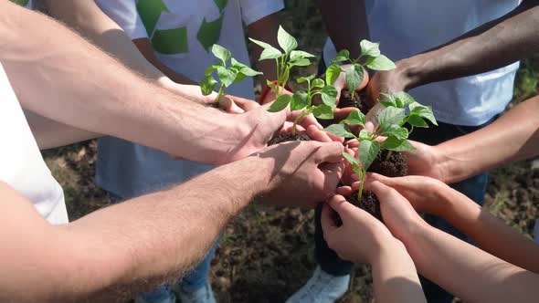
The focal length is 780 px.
The clump of dark soil @ (288, 138) lies at roughly 105.5 cm from the camera.
